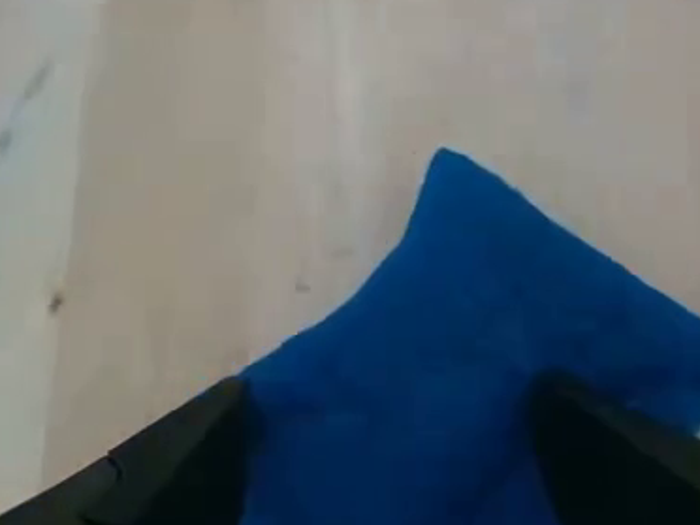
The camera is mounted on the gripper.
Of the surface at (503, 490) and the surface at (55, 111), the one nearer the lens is the surface at (503, 490).
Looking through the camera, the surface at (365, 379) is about 10.7 cm away.
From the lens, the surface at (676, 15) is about 13.1 cm away.
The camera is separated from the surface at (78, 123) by 15.4 cm.
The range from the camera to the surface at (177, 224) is 14.0 cm.
